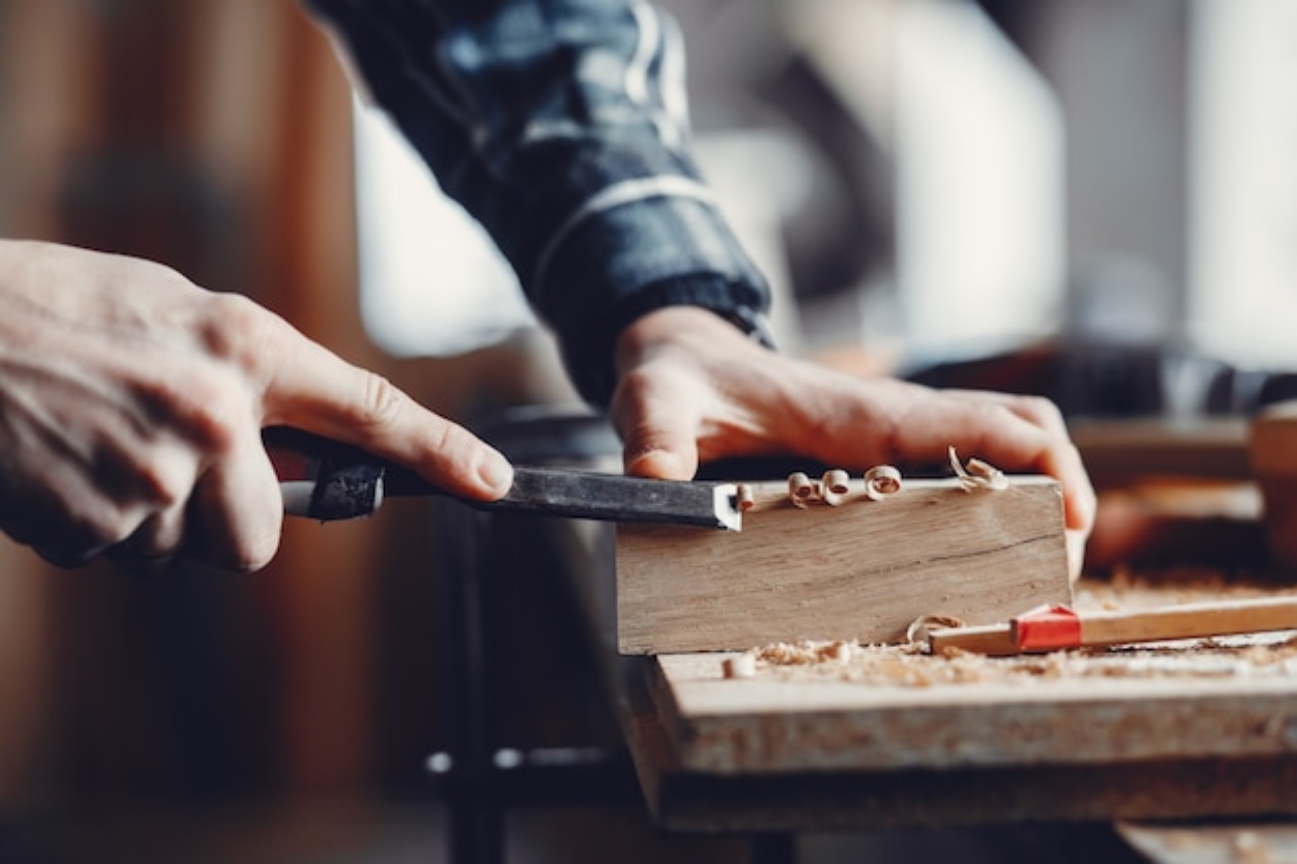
Question: The wooden plank near (842, 568) to the tool on bench near (535, 490), how far?
Answer: About 10.2 cm apart.

Question: how long is the wooden plank near (842, 568) actually, not in the image
Answer: close to 14.3 cm

Question: How far back from the lens is the wooden plank near (842, 568)?
Answer: Close to 67.4 cm.

